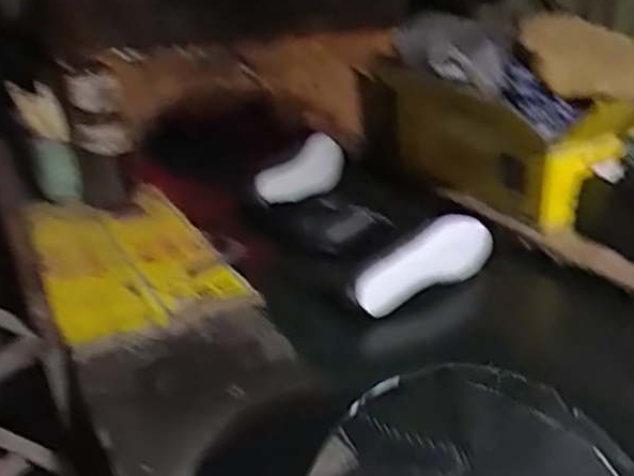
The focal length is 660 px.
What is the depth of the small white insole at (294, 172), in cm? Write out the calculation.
Opposite edges: (260, 201), (339, 144)
True span ≈ 19.1 cm
Span in pixels = √((339 − 260)² + (201 − 144)²) = 97 px
Depth = focal length × true span ÷ span in pixels = 660 × 19.1 ÷ 97 = 130.0 cm
